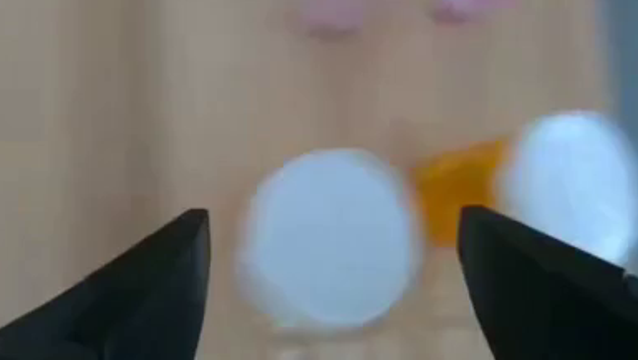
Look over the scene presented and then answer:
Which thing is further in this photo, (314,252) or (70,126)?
(70,126)

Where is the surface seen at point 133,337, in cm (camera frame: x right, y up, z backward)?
(-2.4, -2.0, -6.8)

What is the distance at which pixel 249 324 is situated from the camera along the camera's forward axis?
0.639 feet

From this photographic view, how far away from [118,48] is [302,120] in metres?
0.094

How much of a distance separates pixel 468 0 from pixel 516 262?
5.65 inches

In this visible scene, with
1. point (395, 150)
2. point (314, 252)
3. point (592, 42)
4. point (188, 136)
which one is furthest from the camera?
point (592, 42)

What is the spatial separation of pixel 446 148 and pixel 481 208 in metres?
0.119

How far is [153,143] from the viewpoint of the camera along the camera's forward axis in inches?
7.51

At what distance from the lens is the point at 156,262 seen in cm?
7.9

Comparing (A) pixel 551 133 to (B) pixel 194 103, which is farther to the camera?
(B) pixel 194 103

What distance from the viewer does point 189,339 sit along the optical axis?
0.092 metres

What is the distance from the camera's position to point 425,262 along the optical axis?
0.214m

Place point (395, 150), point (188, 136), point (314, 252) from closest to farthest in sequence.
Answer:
point (314, 252) < point (188, 136) < point (395, 150)

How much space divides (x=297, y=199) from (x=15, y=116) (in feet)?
0.504

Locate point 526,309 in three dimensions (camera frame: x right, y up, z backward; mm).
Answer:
(31, -19, -85)

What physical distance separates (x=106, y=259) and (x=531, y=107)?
191 millimetres

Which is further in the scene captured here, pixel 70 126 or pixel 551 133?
pixel 70 126

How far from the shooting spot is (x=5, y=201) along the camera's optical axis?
0.706 feet

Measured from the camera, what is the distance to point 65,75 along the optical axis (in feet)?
0.735

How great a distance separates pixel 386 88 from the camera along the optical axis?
21.5 centimetres

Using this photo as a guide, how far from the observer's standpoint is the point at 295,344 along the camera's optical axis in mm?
199

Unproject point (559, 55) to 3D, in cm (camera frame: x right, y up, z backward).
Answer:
(10.4, 5.4, -23.6)

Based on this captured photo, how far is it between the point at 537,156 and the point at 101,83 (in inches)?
6.99
